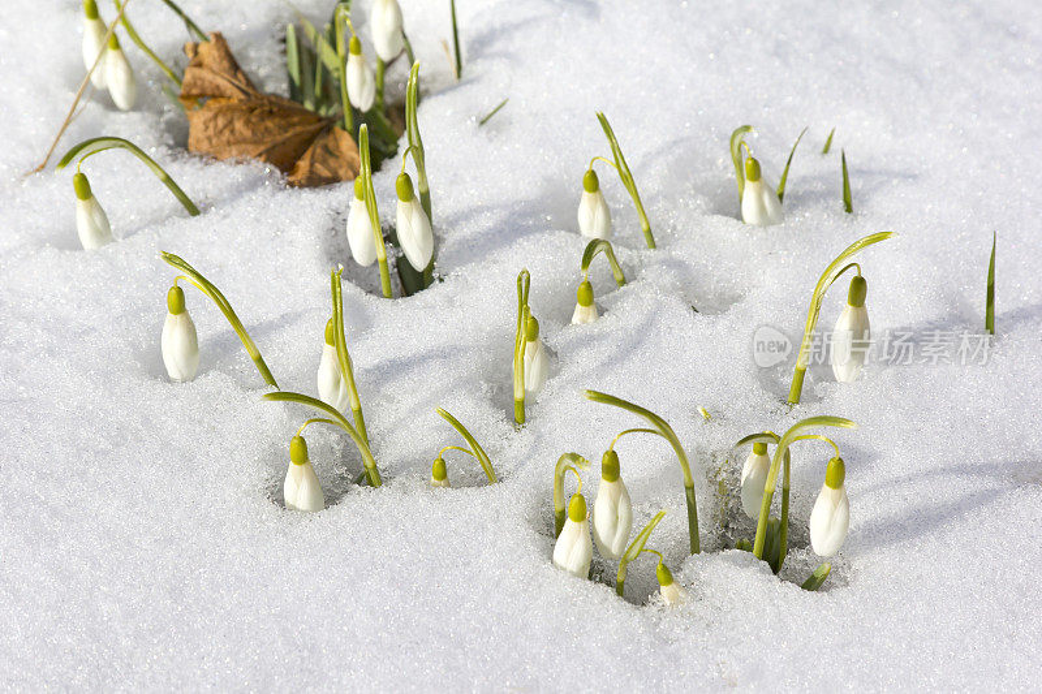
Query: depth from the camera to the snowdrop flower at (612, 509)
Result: Somewhere near 35.5 centimeters.
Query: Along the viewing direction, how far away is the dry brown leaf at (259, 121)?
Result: 49.1 centimeters or so.
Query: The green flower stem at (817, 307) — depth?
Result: Maybe 38.6 centimeters.
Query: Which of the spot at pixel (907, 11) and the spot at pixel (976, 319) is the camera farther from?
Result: I think the spot at pixel (907, 11).
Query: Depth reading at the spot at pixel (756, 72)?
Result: Approximately 50.5 centimeters.
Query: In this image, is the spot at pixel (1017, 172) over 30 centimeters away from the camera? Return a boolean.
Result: true
